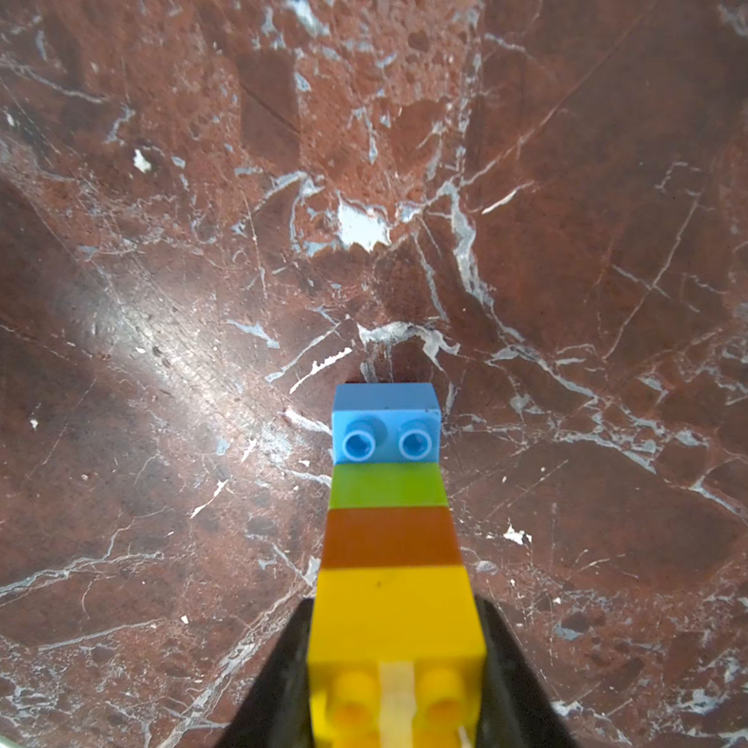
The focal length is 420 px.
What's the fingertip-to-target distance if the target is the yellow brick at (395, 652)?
around 1.9 cm
